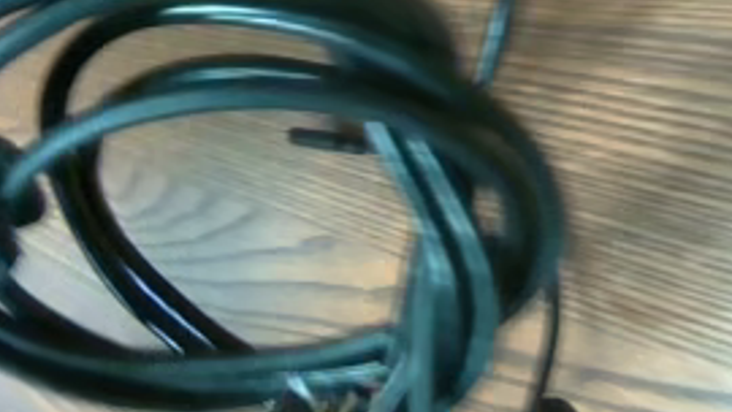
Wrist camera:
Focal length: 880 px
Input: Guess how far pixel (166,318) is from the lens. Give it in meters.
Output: 0.159 meters
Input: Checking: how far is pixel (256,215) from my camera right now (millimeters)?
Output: 375 millimeters
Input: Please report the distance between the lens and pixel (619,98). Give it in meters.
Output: 0.229 meters
